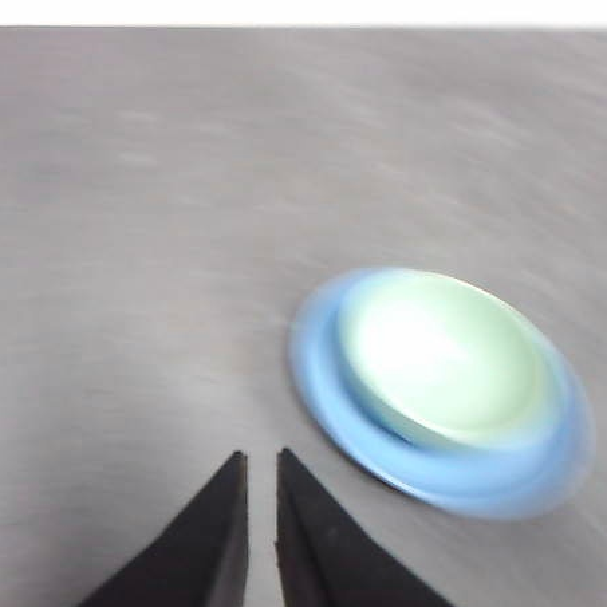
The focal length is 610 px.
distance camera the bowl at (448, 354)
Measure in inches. 17.7
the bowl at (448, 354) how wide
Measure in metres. 0.147
